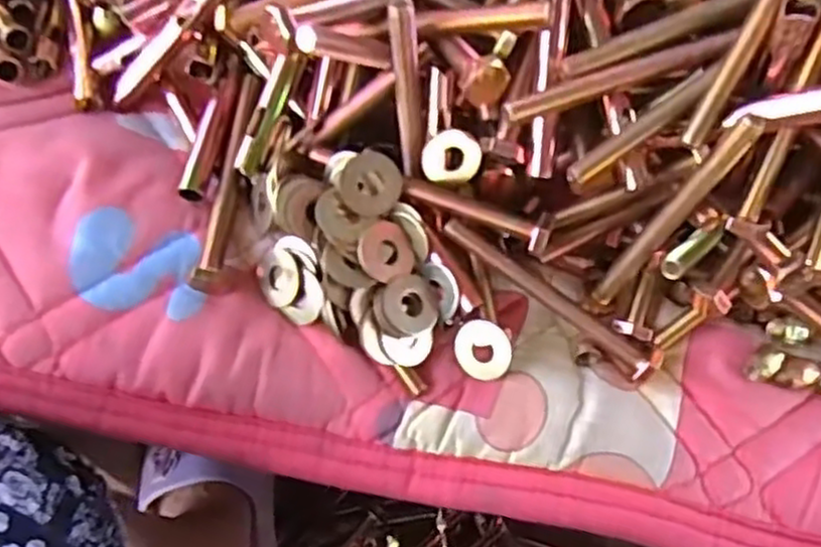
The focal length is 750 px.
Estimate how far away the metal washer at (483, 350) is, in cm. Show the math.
Edge pixels: (482, 318), (482, 381)
True size ≈ 2.6 cm
Size in the image = 381 - 318 = 63 px
Depth = focal length × true size / size in the image = 750 × 2.6 / 63 = 31.0 cm
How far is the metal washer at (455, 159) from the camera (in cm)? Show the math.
Edge pixels: (421, 155), (483, 155)
True size ≈ 2.5 cm
Size in the image = 483 - 421 = 62 px
Depth = focal length × true size / size in the image = 750 × 2.5 / 62 = 30.2 cm
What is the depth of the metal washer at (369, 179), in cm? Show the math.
Edge pixels: (346, 161), (393, 208)
True size ≈ 2.7 cm
Size in the image = √((393 - 346)² + (208 - 161)²) = 66 px
Depth = focal length × true size / size in the image = 750 × 2.7 / 66 = 30.7 cm
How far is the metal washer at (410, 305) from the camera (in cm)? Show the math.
Edge pixels: (374, 307), (438, 307)
True size ≈ 2.6 cm
Size in the image = 438 - 374 = 64 px
Depth = focal length × true size / size in the image = 750 × 2.6 / 64 = 30.5 cm
